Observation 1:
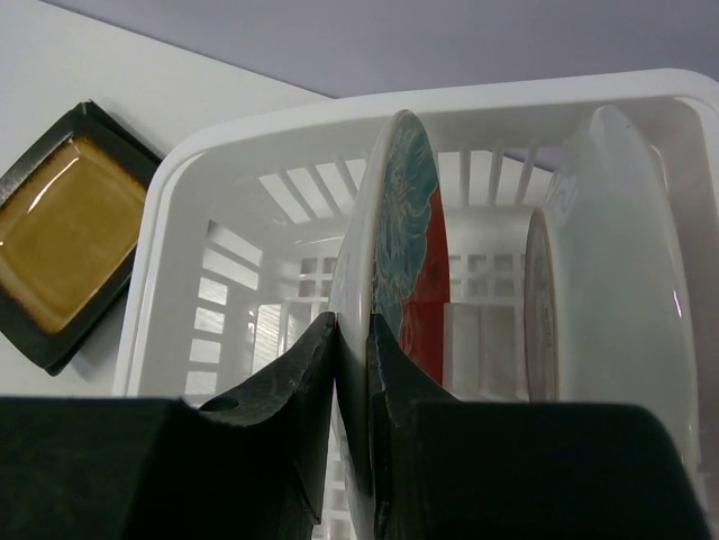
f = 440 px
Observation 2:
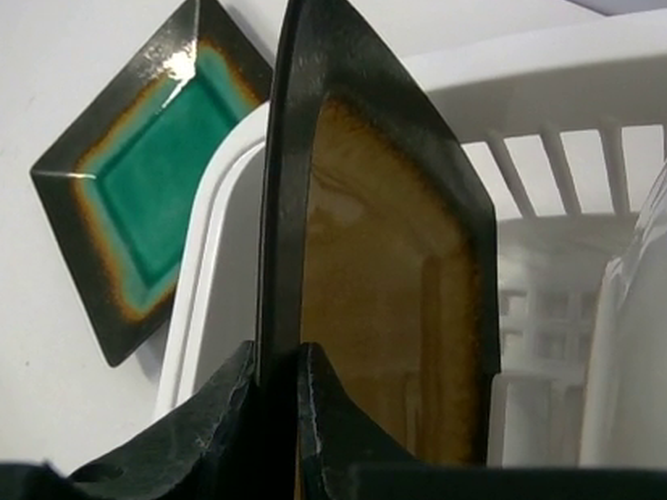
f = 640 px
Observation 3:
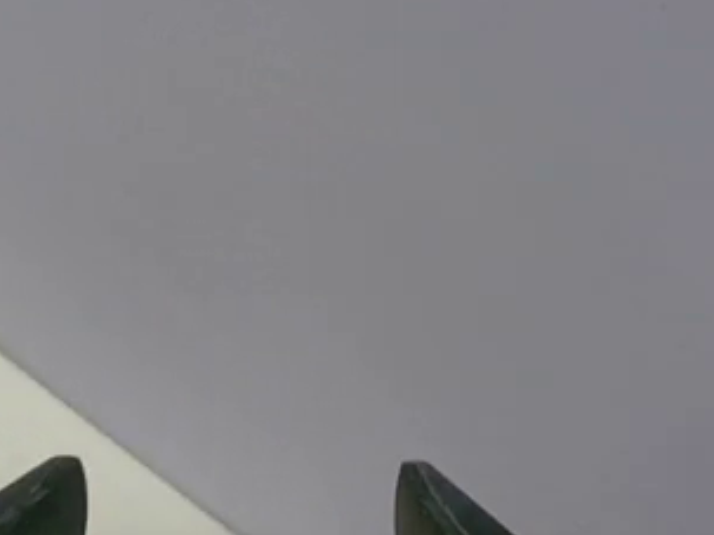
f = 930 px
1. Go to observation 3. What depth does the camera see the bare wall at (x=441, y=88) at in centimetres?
37 cm
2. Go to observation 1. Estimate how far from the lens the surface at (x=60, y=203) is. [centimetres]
43 cm
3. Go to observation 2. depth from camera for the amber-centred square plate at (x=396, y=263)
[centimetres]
20 cm
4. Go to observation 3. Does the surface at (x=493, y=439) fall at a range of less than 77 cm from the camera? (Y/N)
Y
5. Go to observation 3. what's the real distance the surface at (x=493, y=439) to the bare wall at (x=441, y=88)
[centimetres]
18 cm
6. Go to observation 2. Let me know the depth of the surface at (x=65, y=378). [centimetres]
46 cm
